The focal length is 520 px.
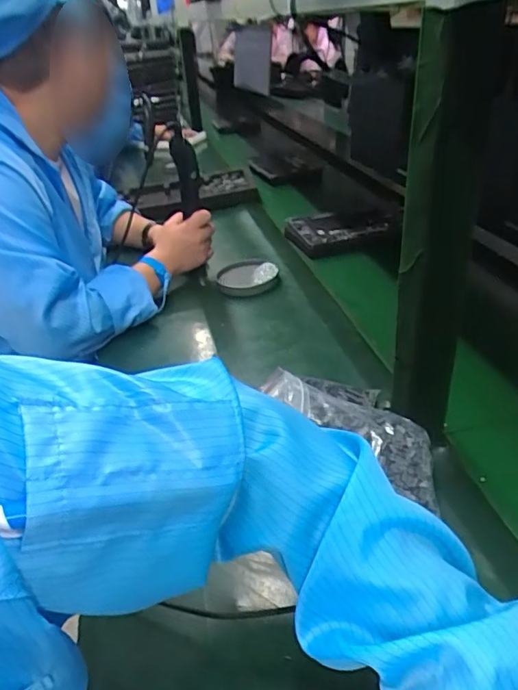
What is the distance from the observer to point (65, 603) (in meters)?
0.250

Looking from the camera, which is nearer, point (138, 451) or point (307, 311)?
point (138, 451)

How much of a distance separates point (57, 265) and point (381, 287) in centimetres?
52.6

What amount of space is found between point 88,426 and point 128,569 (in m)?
0.077

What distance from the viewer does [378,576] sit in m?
0.273

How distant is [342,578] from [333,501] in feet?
0.131

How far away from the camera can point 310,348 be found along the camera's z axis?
717 mm

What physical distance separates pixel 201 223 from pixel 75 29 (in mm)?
759

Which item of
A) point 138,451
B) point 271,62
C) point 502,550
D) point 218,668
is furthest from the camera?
point 271,62

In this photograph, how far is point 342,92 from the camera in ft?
6.546

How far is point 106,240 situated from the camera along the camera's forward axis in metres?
1.116

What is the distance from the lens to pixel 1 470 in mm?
223

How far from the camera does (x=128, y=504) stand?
9.81 inches

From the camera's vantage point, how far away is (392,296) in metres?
0.862

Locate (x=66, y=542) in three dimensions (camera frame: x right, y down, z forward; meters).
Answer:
(-0.088, 0.091, 0.237)

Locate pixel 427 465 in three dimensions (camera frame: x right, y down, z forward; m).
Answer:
(0.159, 0.114, 0.488)

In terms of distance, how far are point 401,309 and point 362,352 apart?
20.8cm

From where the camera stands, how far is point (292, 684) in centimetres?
38.1

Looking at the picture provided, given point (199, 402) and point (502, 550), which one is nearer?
point (199, 402)

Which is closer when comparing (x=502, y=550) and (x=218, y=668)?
(x=218, y=668)

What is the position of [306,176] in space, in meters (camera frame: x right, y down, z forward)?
(0.127, -0.451, 1.380)

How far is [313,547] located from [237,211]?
96.8 centimetres

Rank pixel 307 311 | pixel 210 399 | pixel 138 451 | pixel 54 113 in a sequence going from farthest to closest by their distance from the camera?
pixel 54 113
pixel 307 311
pixel 210 399
pixel 138 451
